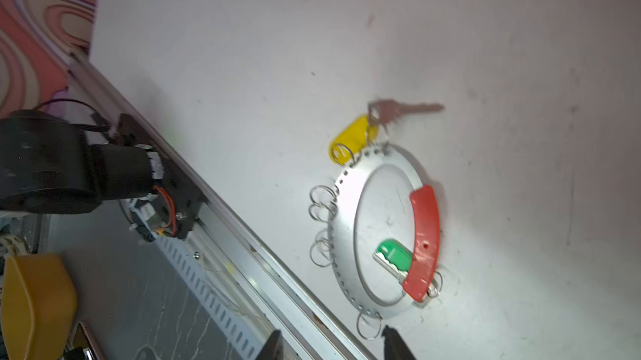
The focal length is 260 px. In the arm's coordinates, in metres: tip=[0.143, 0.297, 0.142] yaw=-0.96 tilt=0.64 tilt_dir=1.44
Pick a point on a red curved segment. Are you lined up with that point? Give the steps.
Red curved segment: at (418, 280)
Spot straight below the gripper: (401, 258)
Error right in the picture ≈ 0.014 m
Error up in the picture ≈ -0.013 m
Picture right, in the arm's axes = (cos(yaw), sin(yaw)) = (cos(-0.96), sin(-0.96)) = (0.574, -0.819)
Picture up, in the arm's axes = (-sin(yaw), cos(yaw)) = (0.819, 0.574)
Move = error right × picture right + error up × picture up = 0.014 × (0.574, -0.819) + (-0.013) × (0.819, 0.574) = (-0.003, -0.019) m
Goal = tip + move = (0.143, 0.297) + (-0.003, -0.019) = (0.140, 0.278) m
Distance to move = √((-0.003)² + (-0.019)²) = 0.019 m
Lined up (within 0.02 m)? 0.019 < 0.02, so yes
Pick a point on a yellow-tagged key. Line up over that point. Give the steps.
Yellow-tagged key: at (352, 138)
Spot straight below the gripper: (401, 258)
Error right in the picture ≈ -0.041 m
Error up in the picture ≈ 0.092 m
Picture right, in the arm's axes = (cos(yaw), sin(yaw)) = (cos(-0.96), sin(-0.96)) = (0.574, -0.819)
Picture up, in the arm's axes = (-sin(yaw), cos(yaw)) = (0.819, 0.574)
Move = error right × picture right + error up × picture up = -0.041 × (0.574, -0.819) + 0.092 × (0.819, 0.574) = (0.052, 0.086) m
Goal = tip + move = (0.143, 0.297) + (0.052, 0.086) = (0.195, 0.383) m
Distance to move = √(0.052² + 0.086²) = 0.100 m
Lined up before moving (within 0.02 m)? 0.100 ≥ 0.02, so no
